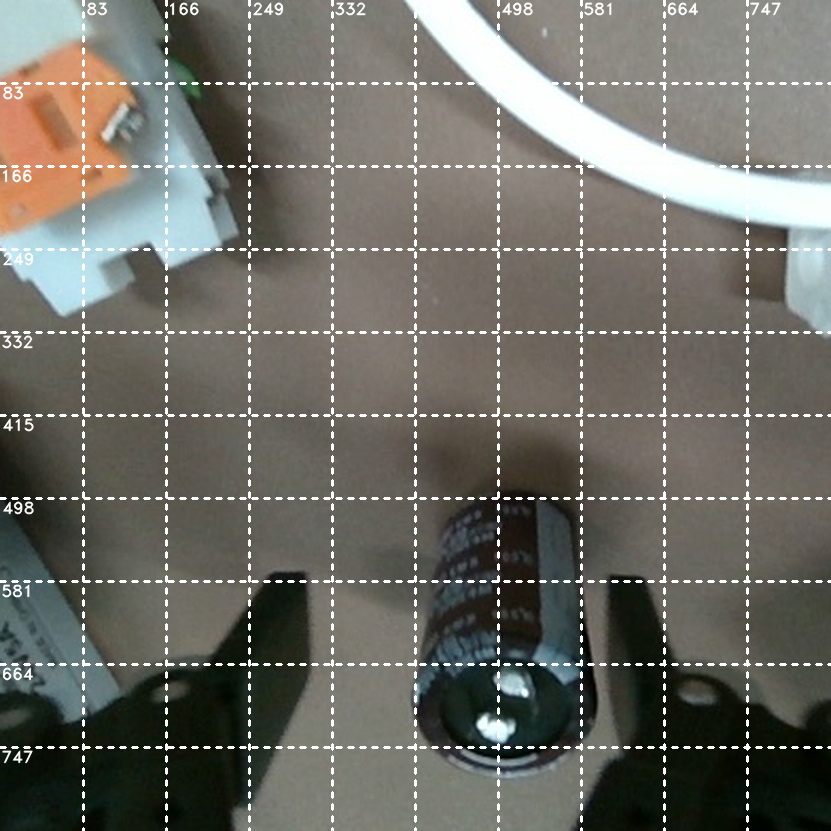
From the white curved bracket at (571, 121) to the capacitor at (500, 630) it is 8 centimetres.
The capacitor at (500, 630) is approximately 3 centimetres in width.
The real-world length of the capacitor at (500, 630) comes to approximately 5 centimetres.
